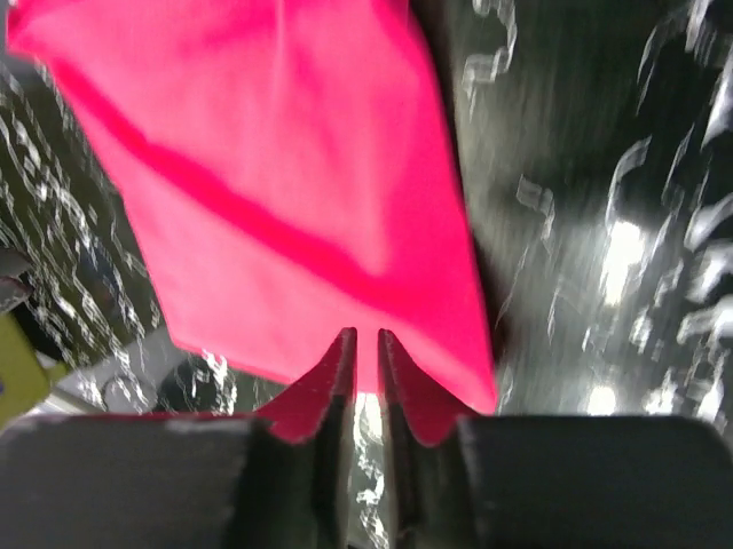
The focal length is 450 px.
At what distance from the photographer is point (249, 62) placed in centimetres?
17.4

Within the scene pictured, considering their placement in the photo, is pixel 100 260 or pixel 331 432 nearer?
pixel 331 432

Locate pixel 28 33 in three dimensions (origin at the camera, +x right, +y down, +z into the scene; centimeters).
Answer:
(-17.0, -12.2, 22.0)

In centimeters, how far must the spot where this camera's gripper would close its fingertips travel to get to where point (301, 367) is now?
10.9

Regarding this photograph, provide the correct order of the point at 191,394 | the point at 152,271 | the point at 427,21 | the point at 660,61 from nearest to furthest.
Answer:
the point at 660,61, the point at 427,21, the point at 152,271, the point at 191,394

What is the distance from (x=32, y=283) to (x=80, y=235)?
0.563 ft

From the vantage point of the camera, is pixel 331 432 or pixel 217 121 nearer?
pixel 331 432

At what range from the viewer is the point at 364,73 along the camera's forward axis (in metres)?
0.155

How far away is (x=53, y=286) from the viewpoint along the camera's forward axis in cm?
44.4

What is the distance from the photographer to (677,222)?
141 millimetres

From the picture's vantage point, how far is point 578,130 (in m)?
0.142

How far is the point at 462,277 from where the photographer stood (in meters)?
0.183

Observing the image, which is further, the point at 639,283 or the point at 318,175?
the point at 318,175

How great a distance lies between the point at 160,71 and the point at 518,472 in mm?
222

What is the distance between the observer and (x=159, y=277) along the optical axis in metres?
0.288

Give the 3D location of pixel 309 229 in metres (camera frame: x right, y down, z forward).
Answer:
(-0.027, -0.022, 0.196)

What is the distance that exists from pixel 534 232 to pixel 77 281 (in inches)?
16.04

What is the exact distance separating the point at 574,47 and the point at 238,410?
343 mm

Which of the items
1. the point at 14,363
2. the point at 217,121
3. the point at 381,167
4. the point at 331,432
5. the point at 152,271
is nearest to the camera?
the point at 331,432

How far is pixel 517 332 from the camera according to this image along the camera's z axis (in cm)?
19.3

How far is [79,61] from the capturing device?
0.708ft

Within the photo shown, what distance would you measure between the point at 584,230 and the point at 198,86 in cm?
16.7

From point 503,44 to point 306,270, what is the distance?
11.8 cm

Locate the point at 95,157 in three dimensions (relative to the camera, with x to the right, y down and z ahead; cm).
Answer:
(-17.8, -7.9, 28.7)

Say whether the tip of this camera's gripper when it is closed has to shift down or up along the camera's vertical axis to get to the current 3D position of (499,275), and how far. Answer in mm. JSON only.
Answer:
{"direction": "up", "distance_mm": 21}

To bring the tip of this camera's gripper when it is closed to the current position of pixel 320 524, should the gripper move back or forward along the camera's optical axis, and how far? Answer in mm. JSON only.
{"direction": "back", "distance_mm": 82}

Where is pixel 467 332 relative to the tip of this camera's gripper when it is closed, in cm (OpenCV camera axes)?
(4.2, 0.3, 3.9)
